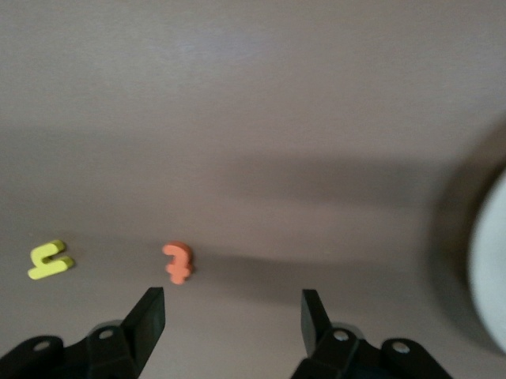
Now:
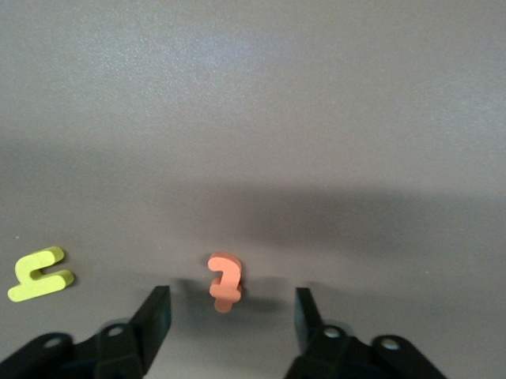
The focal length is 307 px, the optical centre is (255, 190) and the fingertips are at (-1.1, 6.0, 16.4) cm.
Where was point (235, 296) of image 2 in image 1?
[185, 272]
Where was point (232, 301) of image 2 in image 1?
[184, 276]
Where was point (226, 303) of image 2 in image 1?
[179, 277]
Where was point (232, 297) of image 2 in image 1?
[183, 273]
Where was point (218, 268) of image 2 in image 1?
[170, 253]
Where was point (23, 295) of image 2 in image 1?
[38, 275]
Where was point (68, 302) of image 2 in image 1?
[71, 279]
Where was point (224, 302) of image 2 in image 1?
[178, 276]
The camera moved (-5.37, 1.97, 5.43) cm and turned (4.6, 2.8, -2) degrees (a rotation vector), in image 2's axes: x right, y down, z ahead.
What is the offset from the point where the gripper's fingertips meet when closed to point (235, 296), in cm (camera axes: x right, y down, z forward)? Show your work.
Same point in image 1: (185, 272)
Lens distortion: small
Corrected for the turn = (185, 272) rotated by (-4.6, -2.8, 2) degrees = (164, 297)
Parallax in x = 164 − 235 = -71 px
Pixels from centre = 164 − 255 = -91 px
Depth = (focal length × move right − pixels from centre × move ahead) ÷ parallax = (307 × (-5.37) − (-91) × 5.43) ÷ (-71) = (-1648.59 − (-494.13)) ÷ (-71) = -1154.46 ÷ (-71) = 16.3 cm
Right of the camera = (x − centre x) × depth ÷ focal length = (235 − 255) × 16.3 ÷ 307 = -1.1 cm
Down from the camera = (y − centre y) × depth ÷ focal length = (296 − 190) × 16.3 ÷ 307 = 5.6 cm
Offset = (right, down, depth) − fingertips = (-1.1, 5.6, 16.3) − (-1.1, 6.0, 16.4) = (0.0, -0.4, -0.1) cm
Between the fingers? yes
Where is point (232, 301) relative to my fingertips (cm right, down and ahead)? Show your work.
Same point in image 1: (184, 276)
Lens distortion: small
Corrected for the turn = (184, 276) rotated by (-4.6, -2.8, 2) degrees = (162, 302)
Parallax in x = 162 − 232 = -70 px
Pixels from centre = 162 − 255 = -93 px
Depth = (focal length × move right − pixels from centre × move ahead) ÷ parallax = (307 × (-5.37) − (-93) × 5.43) ÷ (-70) = (-1648.59 − (-504.99)) ÷ (-70) = -1143.6 ÷ (-70) = 16.3 cm
Right of the camera = (x − centre x) × depth ÷ focal length = (232 − 255) × 16.3 ÷ 307 = -1.2 cm
Down from the camera = (y − centre y) × depth ÷ focal length = (301 − 190) × 16.3 ÷ 307 = 5.9 cm
Offset = (right, down, depth) − fingertips = (-1.2, 5.9, 16.3) − (-1.1, 6.0, 16.4) = (-0.1, -0.1, -0.1) cm
Between the fingers? yes
